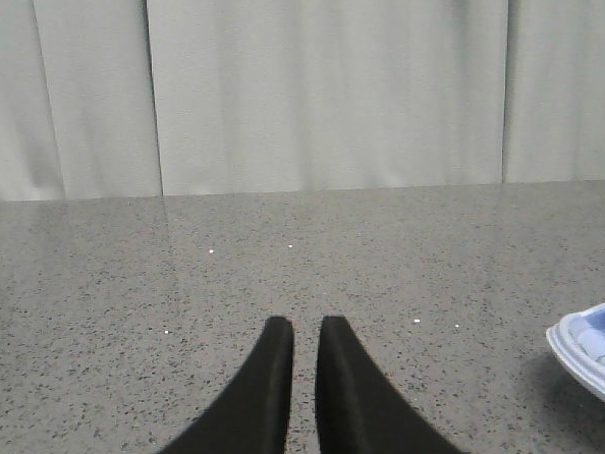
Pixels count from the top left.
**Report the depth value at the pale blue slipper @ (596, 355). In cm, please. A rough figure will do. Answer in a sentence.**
The camera is separated from the pale blue slipper @ (596, 355) by 23 centimeters.

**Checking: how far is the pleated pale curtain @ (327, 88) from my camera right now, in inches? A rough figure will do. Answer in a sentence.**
In camera coordinates, the pleated pale curtain @ (327, 88) has a depth of 25 inches.

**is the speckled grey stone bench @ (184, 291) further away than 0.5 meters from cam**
no

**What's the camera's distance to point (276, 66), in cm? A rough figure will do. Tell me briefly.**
The camera sees point (276, 66) at a depth of 60 centimeters.

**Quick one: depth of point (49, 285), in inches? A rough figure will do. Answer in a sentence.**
Relative to the camera, point (49, 285) sits at a depth of 16 inches.

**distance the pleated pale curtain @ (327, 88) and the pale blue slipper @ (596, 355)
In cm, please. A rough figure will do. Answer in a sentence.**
Measured in 3D, the distance from the pleated pale curtain @ (327, 88) to the pale blue slipper @ (596, 355) is 48 centimeters.

